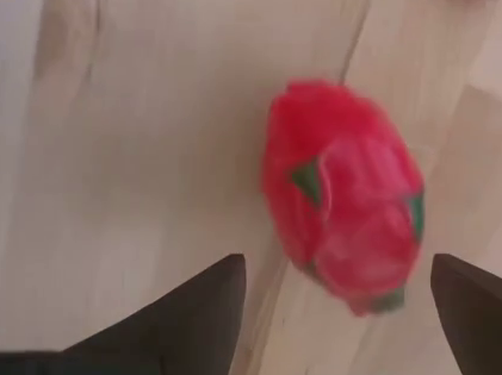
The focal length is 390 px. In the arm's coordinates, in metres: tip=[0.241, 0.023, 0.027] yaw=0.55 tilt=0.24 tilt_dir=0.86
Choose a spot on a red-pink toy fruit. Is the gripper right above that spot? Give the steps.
Red-pink toy fruit: pixel (345, 197)
Going straight down, the gripper lands at: (345, 265)
Error right in the image ~ -0.002 m
Error up in the image ~ 0.021 m
Image right, in the arm's axes = (cos(yaw), sin(yaw)) = (cos(0.55), sin(0.55)) = (0.853, 0.523)
Image up, in the arm's axes = (-sin(yaw), cos(yaw)) = (-0.523, 0.853)
Move = error right * image right + error up * image up = -0.002 * (0.853, 0.523) + 0.021 * (-0.523, 0.853) = (-0.013, 0.017) m
Goal = tip + move = (0.241, 0.023) + (-0.013, 0.017) = (0.228, 0.040) m
Distance to move = sqrt((-0.013)**2 + 0.017**2) = 0.021 m
Lined up (within 0.02 m)? 0.021 >= 0.02, so no
